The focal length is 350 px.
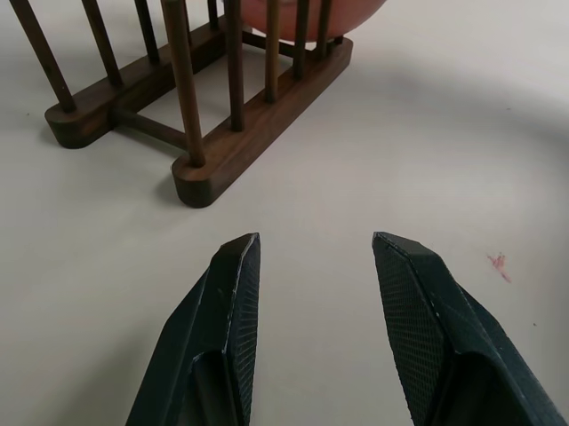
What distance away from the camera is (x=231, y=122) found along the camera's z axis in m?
0.20

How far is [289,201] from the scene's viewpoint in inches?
7.48

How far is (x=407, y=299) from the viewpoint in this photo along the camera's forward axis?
0.08 metres

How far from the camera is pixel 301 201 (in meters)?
0.19

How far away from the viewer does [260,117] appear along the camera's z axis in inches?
8.31

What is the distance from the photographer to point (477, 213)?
0.19 metres

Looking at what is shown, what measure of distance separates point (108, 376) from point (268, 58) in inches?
6.90

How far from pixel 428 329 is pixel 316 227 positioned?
11.2 cm

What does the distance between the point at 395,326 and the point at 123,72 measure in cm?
24.0

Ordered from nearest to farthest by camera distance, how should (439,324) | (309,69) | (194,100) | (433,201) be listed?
(439,324)
(194,100)
(433,201)
(309,69)

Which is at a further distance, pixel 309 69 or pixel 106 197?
pixel 309 69

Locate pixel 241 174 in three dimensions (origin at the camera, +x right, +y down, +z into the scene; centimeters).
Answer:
(-2.5, -2.3, 20.2)

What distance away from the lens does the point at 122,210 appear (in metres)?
0.18

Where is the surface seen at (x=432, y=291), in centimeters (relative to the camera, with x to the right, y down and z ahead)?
(2.9, 1.5, 6.9)

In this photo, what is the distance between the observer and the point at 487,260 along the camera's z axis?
17.0 cm

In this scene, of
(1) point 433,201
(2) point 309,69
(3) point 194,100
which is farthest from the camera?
(2) point 309,69

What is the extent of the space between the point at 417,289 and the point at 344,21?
0.24 m

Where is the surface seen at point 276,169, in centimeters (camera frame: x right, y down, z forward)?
(-0.5, -2.7, 20.7)

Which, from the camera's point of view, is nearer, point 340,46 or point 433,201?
point 433,201

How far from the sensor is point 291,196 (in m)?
0.19

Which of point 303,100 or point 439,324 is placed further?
point 303,100

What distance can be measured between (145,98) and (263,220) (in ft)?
0.43
